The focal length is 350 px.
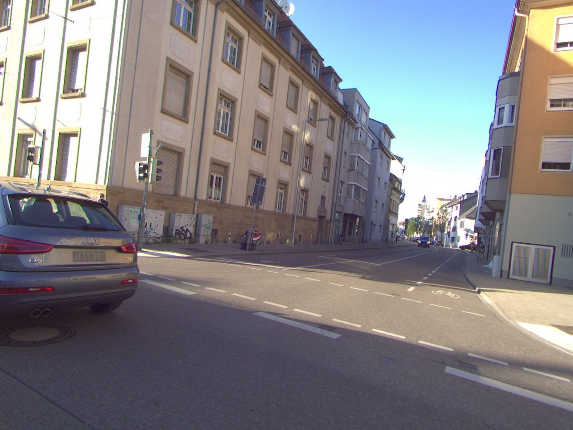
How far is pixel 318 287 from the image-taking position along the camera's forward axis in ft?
30.0

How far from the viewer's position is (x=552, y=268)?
16.6 meters

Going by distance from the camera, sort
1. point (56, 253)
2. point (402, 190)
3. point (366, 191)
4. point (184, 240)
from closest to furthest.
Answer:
point (56, 253), point (184, 240), point (366, 191), point (402, 190)

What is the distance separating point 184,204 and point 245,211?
4782 mm

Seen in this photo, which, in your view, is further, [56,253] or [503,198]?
[503,198]

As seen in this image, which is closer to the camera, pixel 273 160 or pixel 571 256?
pixel 571 256

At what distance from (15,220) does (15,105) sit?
17019mm

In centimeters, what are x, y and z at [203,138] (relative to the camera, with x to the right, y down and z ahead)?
(-396, -352, 1704)

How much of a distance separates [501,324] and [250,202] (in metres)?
15.8

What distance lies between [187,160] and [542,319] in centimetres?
1415

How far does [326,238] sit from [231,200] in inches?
550

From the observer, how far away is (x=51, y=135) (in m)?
14.8

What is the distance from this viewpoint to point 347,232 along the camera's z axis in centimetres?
3690

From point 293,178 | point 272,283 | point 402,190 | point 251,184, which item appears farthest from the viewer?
point 402,190

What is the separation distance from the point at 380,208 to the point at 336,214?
16479 mm

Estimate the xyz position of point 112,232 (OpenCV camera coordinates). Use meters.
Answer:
(-2.02, 0.19, 4.08)

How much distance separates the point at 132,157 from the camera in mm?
13713

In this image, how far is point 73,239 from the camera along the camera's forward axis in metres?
3.52

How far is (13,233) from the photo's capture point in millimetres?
3171

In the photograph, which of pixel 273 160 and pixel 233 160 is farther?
pixel 273 160

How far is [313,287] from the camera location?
29.9 feet

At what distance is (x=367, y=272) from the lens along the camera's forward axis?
46.4 ft

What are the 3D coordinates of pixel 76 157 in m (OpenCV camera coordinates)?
(-8.27, -2.16, 13.94)
